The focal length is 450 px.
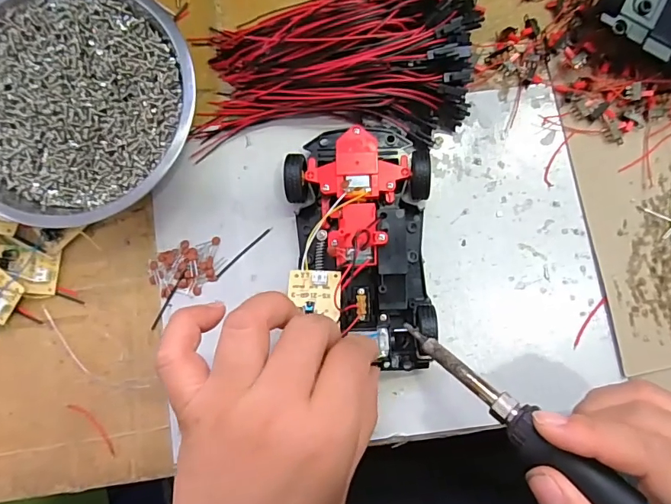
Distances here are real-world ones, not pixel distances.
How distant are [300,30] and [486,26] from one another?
123mm

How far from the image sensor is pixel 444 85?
27.2 cm

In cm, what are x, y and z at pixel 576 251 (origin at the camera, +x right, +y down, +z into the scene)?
(15.2, 0.0, 27.5)

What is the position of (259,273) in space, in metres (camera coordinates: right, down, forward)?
(-0.047, 0.014, 0.293)

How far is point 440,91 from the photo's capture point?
27.3 cm

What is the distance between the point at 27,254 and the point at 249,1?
0.718 feet

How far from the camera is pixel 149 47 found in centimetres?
27.5

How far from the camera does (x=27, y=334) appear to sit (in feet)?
0.990

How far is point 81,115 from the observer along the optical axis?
0.284 meters

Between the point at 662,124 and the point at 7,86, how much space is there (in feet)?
1.315

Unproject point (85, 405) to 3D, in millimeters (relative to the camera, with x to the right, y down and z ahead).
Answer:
(-155, 96, 296)

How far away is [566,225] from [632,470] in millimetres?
156

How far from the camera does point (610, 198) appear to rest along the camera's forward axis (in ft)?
0.900

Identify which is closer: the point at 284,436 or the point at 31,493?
the point at 284,436

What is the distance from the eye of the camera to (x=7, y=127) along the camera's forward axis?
0.925 ft

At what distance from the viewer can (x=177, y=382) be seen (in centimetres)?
19.1

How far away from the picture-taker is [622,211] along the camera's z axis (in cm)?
27.3

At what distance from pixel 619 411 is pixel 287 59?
25.5cm

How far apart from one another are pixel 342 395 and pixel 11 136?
0.824ft

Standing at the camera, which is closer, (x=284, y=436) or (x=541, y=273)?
(x=284, y=436)

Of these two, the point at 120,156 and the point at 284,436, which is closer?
the point at 284,436
